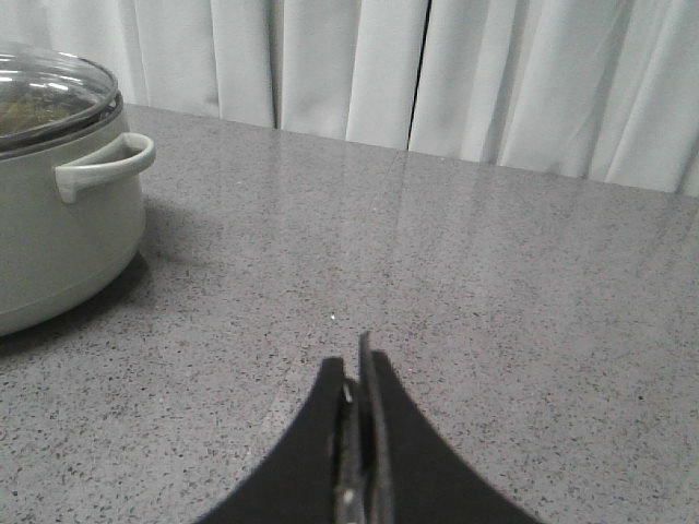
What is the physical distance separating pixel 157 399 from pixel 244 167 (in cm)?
37.4

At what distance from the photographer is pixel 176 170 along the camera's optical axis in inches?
24.87

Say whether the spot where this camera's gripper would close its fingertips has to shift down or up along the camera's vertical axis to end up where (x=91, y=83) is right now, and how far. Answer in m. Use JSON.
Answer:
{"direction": "up", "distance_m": 0.163}

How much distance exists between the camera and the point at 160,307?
41.3 cm

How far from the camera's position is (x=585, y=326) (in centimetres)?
43.8

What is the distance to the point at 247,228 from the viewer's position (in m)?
0.529

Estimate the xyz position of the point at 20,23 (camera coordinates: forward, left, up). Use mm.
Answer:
(801, 482, 334)

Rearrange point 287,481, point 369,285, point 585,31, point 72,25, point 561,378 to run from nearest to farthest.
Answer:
1. point 287,481
2. point 561,378
3. point 369,285
4. point 585,31
5. point 72,25

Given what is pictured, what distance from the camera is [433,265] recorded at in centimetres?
49.8

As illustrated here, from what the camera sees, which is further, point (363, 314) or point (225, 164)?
point (225, 164)

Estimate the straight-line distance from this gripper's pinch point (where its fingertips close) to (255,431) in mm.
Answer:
226

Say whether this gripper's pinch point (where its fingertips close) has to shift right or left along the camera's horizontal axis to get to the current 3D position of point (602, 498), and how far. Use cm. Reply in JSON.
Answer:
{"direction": "right", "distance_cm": 14.0}

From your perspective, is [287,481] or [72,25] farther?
[72,25]

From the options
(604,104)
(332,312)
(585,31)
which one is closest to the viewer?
(332,312)

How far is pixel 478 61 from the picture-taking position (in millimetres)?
682

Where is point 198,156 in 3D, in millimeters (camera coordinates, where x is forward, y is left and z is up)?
(675, 185, 116)

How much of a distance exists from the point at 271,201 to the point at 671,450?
1.367 feet

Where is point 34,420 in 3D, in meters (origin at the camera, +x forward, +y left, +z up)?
(0.315, 0.181, -0.100)

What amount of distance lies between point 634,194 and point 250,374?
0.558 meters

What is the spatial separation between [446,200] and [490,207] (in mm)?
51

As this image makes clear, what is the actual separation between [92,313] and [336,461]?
1.226 ft

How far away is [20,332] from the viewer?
378 millimetres

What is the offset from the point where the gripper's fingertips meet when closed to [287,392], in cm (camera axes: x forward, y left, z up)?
(23.3, 4.1, -6.1)

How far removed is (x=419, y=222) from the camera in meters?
0.572

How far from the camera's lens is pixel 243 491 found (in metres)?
0.069

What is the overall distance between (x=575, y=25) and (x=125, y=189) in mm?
537

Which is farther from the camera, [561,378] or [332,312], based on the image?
[332,312]
